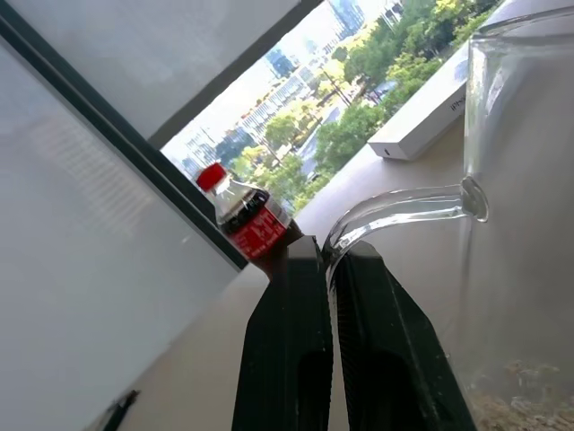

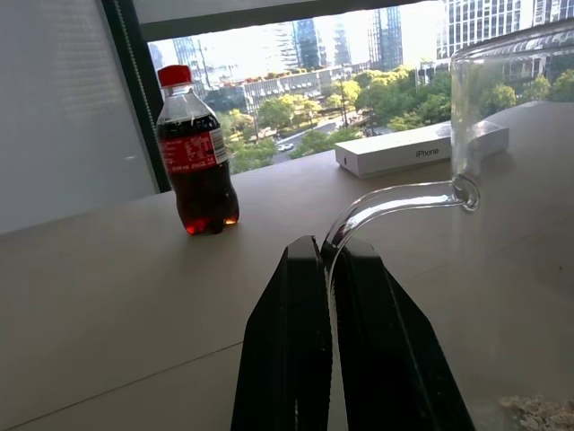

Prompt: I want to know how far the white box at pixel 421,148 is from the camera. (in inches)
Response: 17.4 in

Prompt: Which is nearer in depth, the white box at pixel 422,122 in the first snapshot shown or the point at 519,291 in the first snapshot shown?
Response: the point at 519,291 in the first snapshot shown

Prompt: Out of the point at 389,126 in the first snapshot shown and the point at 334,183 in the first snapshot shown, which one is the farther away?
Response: the point at 334,183 in the first snapshot shown

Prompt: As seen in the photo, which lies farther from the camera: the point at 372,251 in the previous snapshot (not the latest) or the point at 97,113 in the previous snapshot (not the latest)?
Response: the point at 97,113 in the previous snapshot (not the latest)

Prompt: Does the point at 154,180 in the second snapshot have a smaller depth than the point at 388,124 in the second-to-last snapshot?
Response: no

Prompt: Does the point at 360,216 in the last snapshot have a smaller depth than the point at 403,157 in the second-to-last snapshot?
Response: yes

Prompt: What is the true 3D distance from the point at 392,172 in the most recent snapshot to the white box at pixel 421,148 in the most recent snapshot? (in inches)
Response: 2.0 in

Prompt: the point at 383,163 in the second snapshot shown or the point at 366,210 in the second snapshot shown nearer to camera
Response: the point at 366,210 in the second snapshot shown

